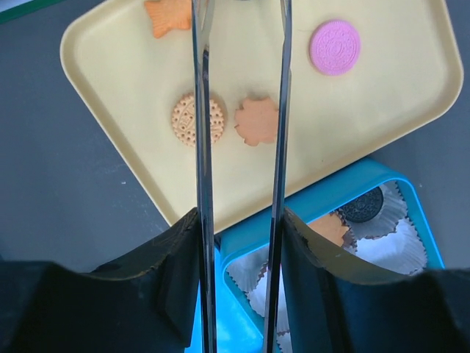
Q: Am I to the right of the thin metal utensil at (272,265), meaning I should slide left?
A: no
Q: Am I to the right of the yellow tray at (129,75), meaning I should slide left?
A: yes
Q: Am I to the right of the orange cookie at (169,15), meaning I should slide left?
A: yes
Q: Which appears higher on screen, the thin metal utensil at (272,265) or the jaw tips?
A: In the image, the jaw tips appear higher than the thin metal utensil at (272,265).
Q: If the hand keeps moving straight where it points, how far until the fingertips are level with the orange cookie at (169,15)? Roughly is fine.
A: The along-axis distance from the fingertips to the orange cookie at (169,15) works out to 7 inches.
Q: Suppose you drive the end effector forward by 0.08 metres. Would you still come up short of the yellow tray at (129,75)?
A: yes
